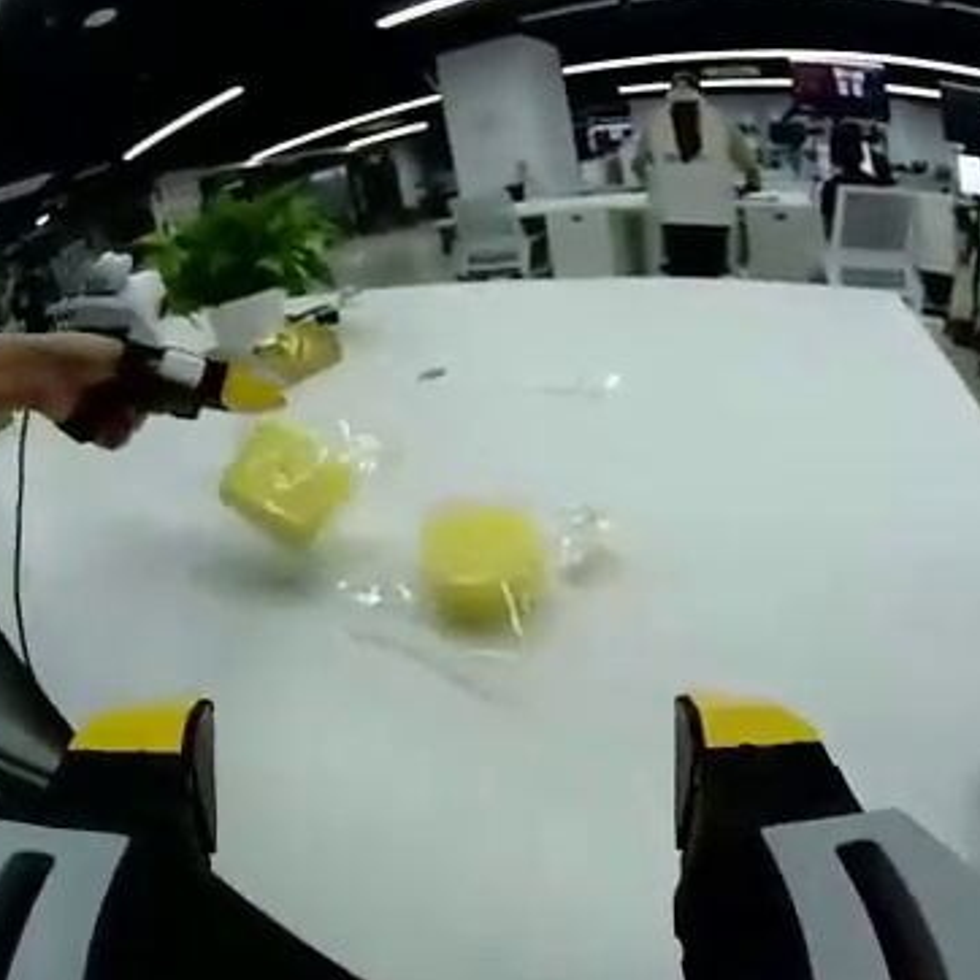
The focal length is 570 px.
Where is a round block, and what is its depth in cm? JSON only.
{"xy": [483, 564], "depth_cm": 34.0}
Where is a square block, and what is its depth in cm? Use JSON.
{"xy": [291, 477], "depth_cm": 41.9}
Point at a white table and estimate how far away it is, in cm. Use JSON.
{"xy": [870, 518], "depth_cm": 33.9}
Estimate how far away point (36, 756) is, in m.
0.258
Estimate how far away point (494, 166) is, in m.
5.366
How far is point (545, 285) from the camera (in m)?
1.212
